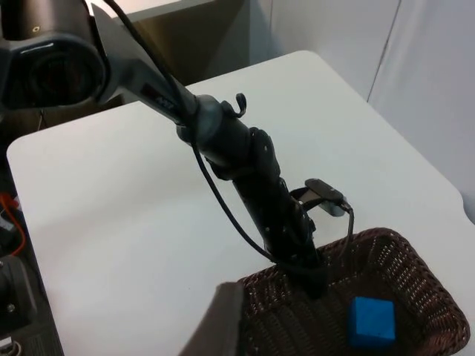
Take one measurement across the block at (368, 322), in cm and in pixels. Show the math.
Actual size ≈ 6.0 cm
Opposite edges: (348, 321), (394, 325)
Size in the image = √((394 - 348)² + (325 - 321)²) = 46 px
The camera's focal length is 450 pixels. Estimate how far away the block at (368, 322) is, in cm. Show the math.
Depth = focal length · actual size / size in the image = 450 · 6.0 / 46 = 58.7 cm
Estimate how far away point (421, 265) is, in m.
0.651
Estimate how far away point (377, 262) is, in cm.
70.2
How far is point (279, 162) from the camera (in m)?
0.853
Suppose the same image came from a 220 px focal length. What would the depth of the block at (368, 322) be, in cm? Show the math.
Depth = focal length · actual size / size in the image = 220 · 6.0 / 46 = 28.7 cm
